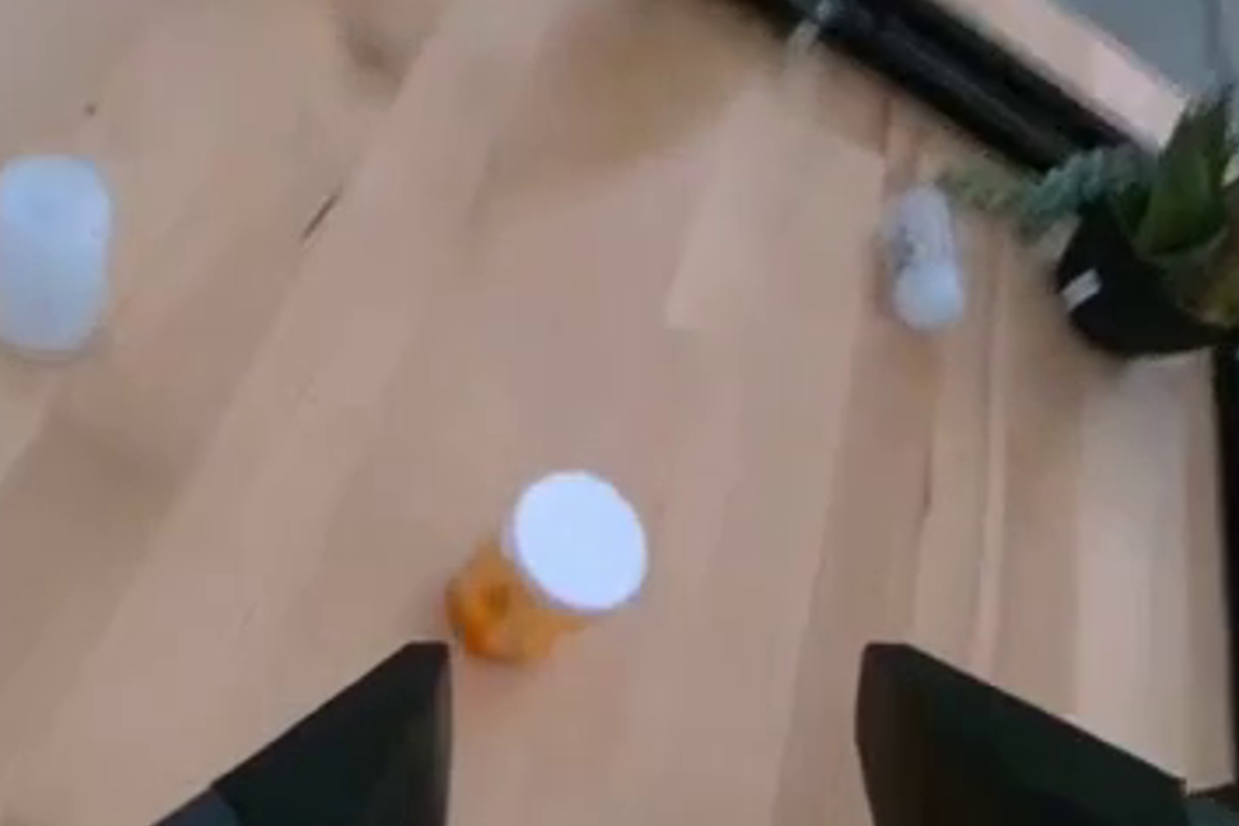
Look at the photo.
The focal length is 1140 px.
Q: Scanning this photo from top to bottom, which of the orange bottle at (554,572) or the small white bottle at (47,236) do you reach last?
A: The orange bottle.
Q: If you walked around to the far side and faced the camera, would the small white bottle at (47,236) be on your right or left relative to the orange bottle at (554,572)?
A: Right.
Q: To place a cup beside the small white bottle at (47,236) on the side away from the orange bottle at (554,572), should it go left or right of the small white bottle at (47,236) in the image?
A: Left.
